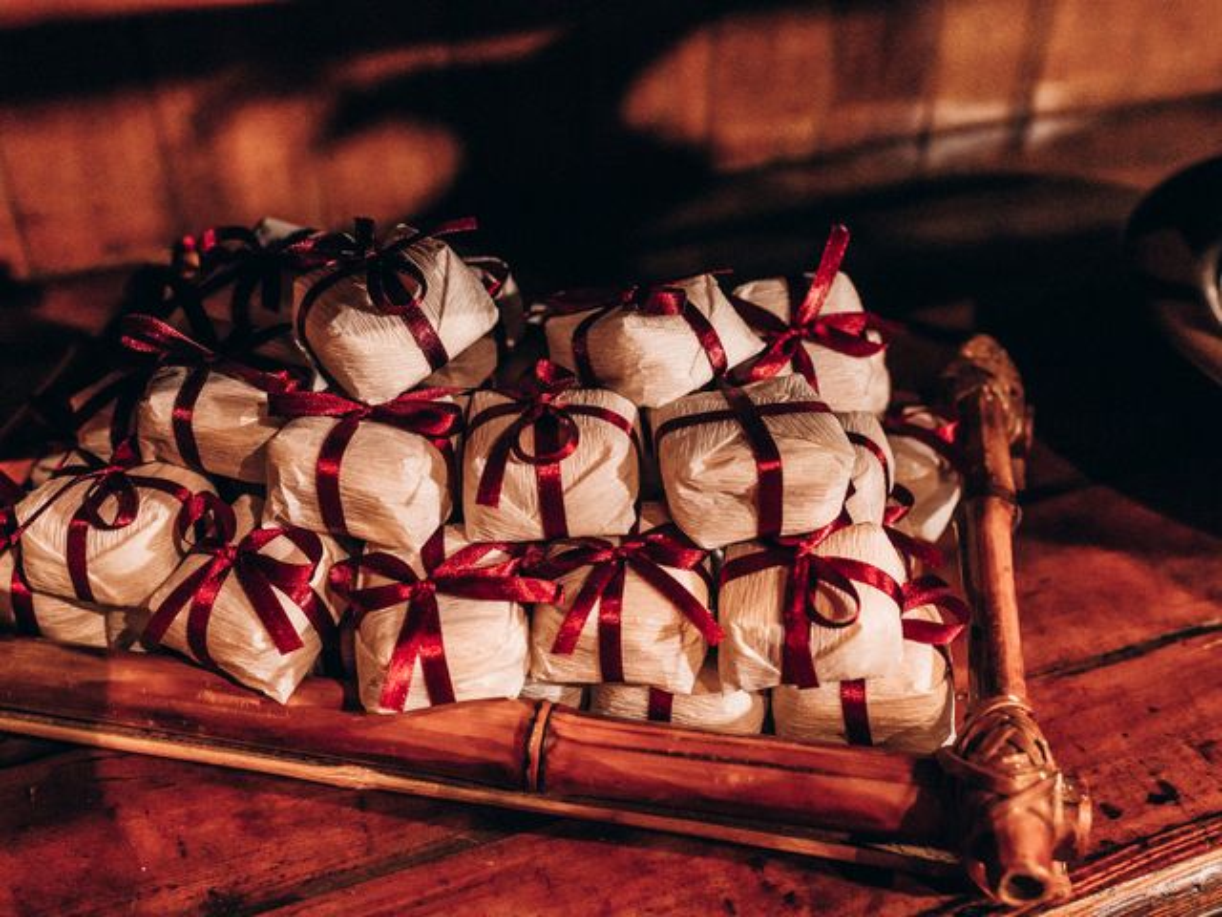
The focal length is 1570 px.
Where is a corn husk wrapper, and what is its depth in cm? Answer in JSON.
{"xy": [655, 344], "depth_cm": 45.6}
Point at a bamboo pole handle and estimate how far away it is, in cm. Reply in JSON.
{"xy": [1001, 715], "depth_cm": 42.0}
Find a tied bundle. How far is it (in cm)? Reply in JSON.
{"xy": [440, 621], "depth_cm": 43.8}
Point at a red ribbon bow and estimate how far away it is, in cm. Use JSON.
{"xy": [426, 608], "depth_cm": 43.8}
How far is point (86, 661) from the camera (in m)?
0.453
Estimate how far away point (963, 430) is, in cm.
53.5
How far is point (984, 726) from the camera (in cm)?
41.7
